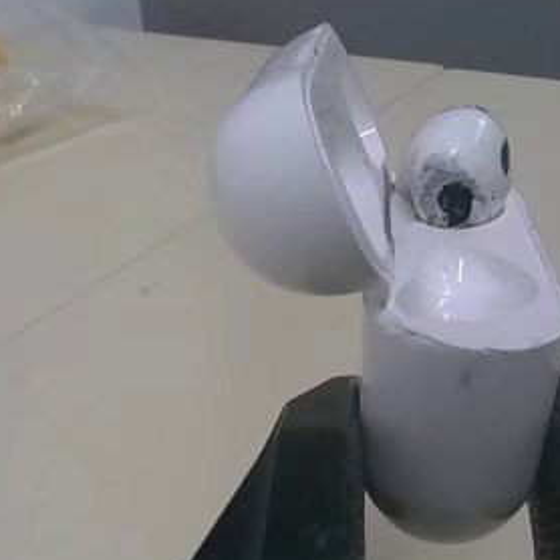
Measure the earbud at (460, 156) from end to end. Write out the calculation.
Physical span ≈ 1.3 cm
Endpoints: (460, 107), (460, 226)
Span in the image = 226 − 107 = 119 px
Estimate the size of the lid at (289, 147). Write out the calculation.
Physical span ≈ 2.3 cm
Endpoints: (263, 68), (338, 294)
Span in the image = √((338 − 263)² + (294 − 68)²) = 238 px
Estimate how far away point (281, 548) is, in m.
0.06
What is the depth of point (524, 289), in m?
0.08
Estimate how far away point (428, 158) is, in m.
0.08
